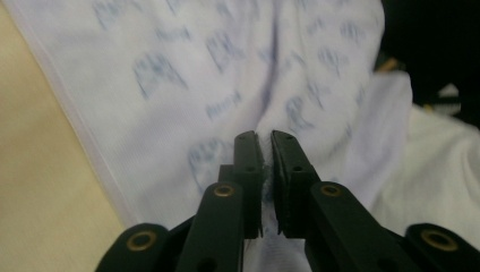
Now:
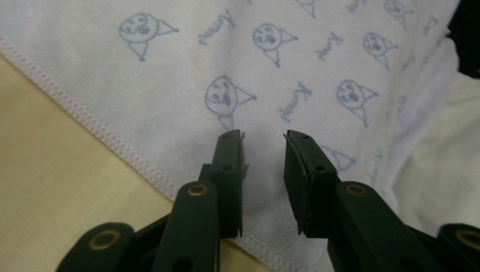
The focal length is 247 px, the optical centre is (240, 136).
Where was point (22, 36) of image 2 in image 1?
out of view
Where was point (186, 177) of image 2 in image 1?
hidden
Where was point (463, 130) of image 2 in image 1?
[424, 167]
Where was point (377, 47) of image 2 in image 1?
hidden
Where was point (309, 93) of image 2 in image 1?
hidden
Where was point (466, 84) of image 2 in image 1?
[422, 119]
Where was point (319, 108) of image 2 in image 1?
hidden
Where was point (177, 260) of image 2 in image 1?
on the gripper
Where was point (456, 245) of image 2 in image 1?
on the gripper
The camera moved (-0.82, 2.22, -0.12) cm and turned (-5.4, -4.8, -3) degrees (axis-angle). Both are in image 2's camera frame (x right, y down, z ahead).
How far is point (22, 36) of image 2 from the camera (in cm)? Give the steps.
In image 1: out of view, so can't triangulate
Depth by eye: about 10.3 cm
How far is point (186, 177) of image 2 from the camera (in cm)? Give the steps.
In image 1: hidden, so can't triangulate
Depth by eye: about 10.1 cm
